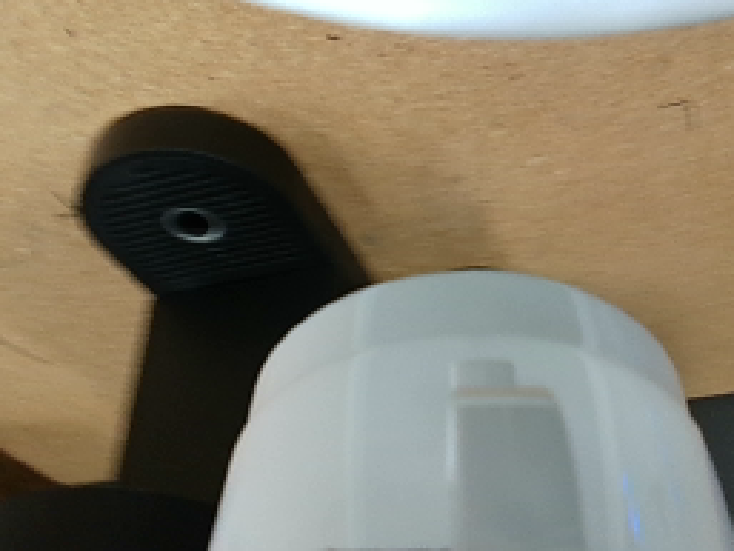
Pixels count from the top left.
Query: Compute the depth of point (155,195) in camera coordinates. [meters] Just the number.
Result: 0.449
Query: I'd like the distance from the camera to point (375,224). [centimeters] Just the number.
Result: 50.4
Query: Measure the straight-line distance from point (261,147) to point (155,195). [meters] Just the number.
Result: 0.060
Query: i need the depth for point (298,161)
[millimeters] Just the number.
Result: 464
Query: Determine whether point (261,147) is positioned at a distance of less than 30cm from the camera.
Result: No.
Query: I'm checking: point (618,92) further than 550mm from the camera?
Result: No.
